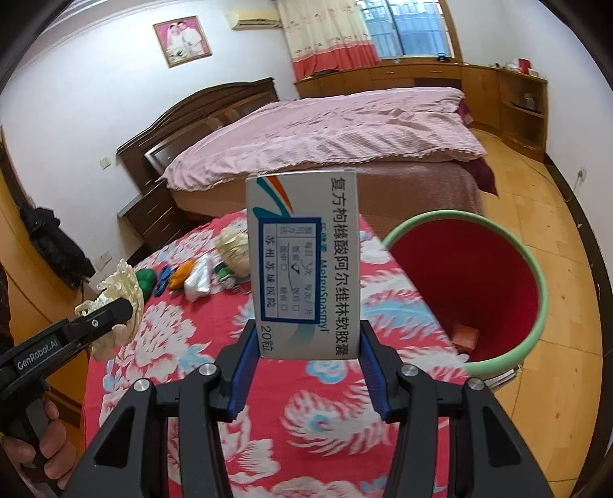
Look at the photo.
**How distant is pixel column 192, row 387 from pixel column 395, row 232? Give it in centimeters. Spell it out.**
Thirty-one centimetres

**For this image, determine the depth of pixel column 284, row 130. Give it in centimeters. Spell it out.**
One hundred twenty-nine centimetres

**Which is the closer of the two, pixel column 248, row 315 or pixel column 192, row 387?**
Pixel column 192, row 387

**In this picture, how far from the camera is pixel column 395, row 232? Give it in centimeters. Spell it out.**
Thirty-two centimetres

**What depth would a depth sensor at the camera report for pixel column 259, row 88? Give it in centimeters. Spell it out.**
Two hundred twenty-two centimetres

**Find the distance between pixel column 159, row 95 and the camera. Give it in centimeters. Spell it out.**
One hundred forty-one centimetres

**Roughly how far is pixel column 284, row 130 from pixel column 259, row 88 in the actual scene? Give it in centimeters. Spell it out.**
One hundred sixty-seven centimetres

**What's the spatial distance between pixel column 159, row 95 and pixel column 171, row 226? Give it in centimeters. Spell it out.**
One hundred thirty-two centimetres

